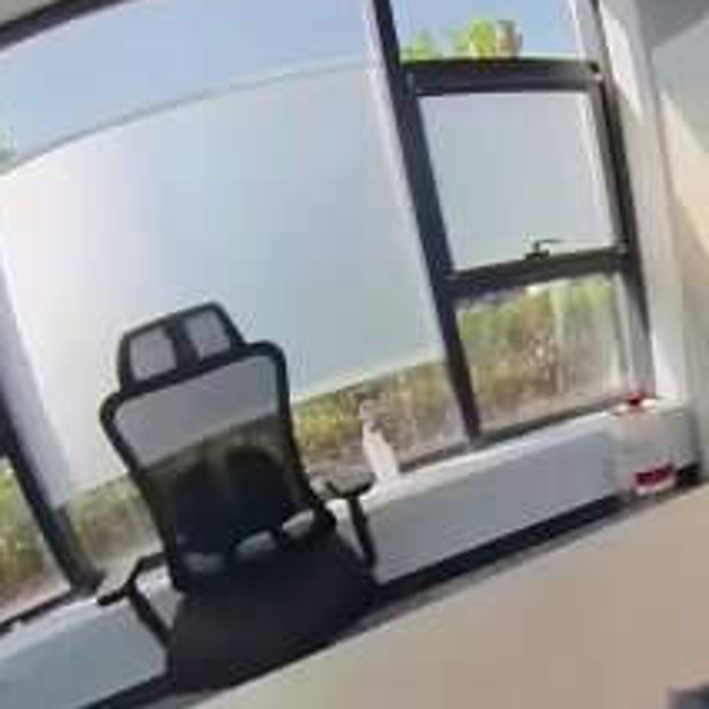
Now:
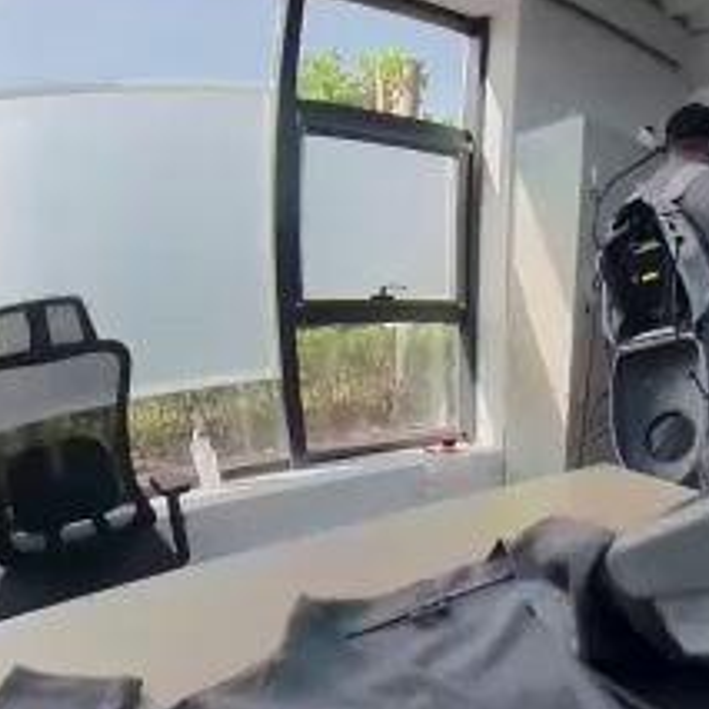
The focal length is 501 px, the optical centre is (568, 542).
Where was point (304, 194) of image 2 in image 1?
[434, 160]
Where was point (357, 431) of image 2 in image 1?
[526, 405]
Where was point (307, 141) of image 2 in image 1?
[425, 103]
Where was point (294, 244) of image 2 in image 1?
[435, 213]
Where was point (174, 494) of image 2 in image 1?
[353, 495]
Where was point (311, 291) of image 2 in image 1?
[461, 260]
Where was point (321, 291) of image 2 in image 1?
[471, 259]
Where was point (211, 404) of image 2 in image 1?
[374, 399]
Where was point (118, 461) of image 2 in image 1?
[288, 469]
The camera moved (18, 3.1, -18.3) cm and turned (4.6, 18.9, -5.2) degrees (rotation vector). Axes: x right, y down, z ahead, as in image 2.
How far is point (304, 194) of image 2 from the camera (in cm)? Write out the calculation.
Match in image 1: (434, 160)
Lens distortion: too large to triangulate
Depth by eye ≈ 168.7 cm
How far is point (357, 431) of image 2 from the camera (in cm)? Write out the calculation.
Match in image 1: (526, 405)
Lens distortion: too large to triangulate
Depth by eye ≈ 226.7 cm
